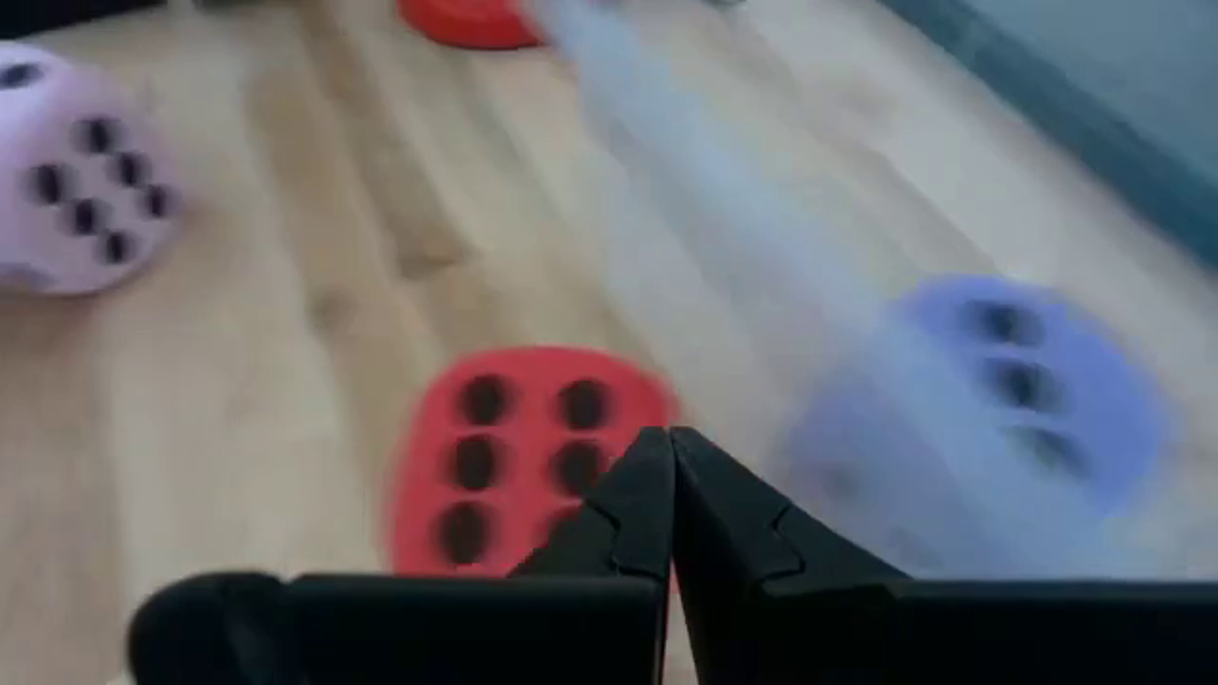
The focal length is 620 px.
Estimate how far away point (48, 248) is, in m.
0.257
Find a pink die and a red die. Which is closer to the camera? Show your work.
Pink die: at (90, 200), depth ~ 26.4 cm
Red die: at (535, 411), depth ~ 17.6 cm
Comparison: 17.6 < 26.4
Answer: red die
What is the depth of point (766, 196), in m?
0.323
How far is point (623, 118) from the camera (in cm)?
35.3
